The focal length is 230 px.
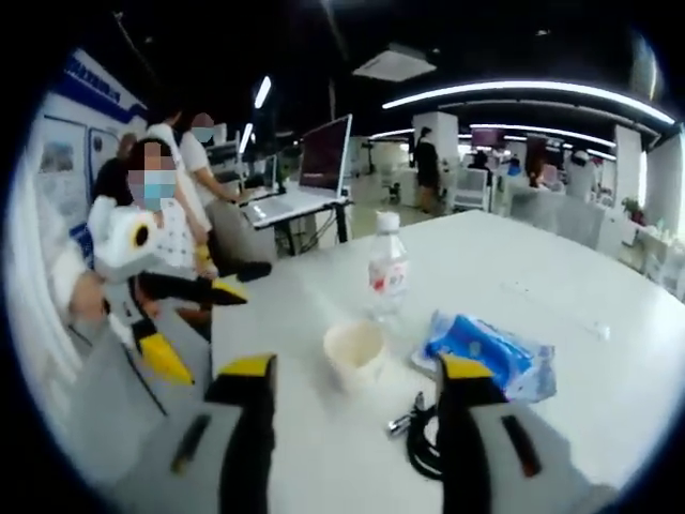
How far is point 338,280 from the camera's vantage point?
50.5 centimetres

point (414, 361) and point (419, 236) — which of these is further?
point (419, 236)

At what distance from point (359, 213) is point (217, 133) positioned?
129.40 inches

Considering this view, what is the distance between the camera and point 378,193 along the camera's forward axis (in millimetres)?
5142

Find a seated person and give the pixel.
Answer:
[160,231]

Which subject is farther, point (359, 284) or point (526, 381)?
point (359, 284)

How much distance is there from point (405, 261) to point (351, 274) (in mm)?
222

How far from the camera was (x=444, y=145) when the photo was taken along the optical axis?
495.0 centimetres

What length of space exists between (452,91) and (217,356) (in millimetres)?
4949

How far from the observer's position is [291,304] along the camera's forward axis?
16.86 inches

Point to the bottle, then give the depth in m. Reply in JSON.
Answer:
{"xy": [386, 273], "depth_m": 0.317}

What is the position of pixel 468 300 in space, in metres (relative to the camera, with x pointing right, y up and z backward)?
(0.225, -0.079, -0.390)

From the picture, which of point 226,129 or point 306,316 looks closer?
point 306,316

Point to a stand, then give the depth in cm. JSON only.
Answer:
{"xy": [344, 223], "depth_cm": 81.6}

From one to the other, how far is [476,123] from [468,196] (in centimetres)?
382.9

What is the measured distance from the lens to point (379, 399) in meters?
0.232

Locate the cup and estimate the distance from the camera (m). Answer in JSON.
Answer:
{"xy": [355, 344], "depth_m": 0.262}

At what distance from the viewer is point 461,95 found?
370.8cm

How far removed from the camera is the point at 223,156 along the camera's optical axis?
13.061ft

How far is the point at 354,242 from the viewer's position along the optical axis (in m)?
0.714

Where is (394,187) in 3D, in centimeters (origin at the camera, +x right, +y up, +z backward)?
(88.6, 152.8, -454.8)
